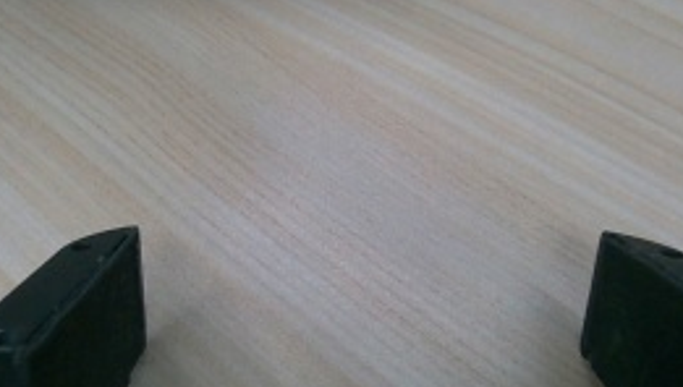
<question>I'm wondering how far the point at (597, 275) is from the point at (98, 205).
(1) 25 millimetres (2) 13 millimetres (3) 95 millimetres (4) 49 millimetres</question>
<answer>(3)</answer>
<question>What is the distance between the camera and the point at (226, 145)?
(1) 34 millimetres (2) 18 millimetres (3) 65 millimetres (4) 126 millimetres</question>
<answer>(4)</answer>
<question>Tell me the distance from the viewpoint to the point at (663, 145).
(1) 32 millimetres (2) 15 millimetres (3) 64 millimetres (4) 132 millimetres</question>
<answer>(4)</answer>
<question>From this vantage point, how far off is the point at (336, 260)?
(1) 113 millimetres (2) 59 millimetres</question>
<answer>(1)</answer>
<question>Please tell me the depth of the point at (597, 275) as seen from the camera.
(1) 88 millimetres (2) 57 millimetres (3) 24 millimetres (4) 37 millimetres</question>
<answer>(1)</answer>
